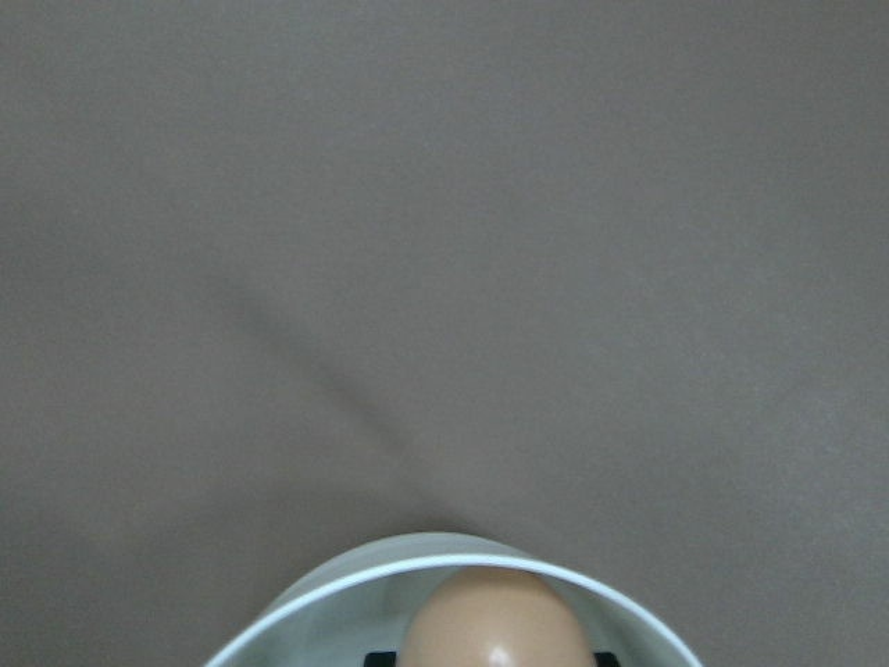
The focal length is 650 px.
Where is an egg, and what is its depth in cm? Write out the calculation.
Pixel: (493, 627)
Edge pixels: (416, 616), (575, 616)
Apparent span = 575 − 416 = 159 px
Real span ≈ 3.5 cm
Depth = focal length × real span ÷ apparent span = 650 × 3.5 ÷ 159 = 14.3 cm
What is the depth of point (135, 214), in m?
0.15
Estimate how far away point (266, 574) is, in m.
0.15
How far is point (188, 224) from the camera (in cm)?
14.8
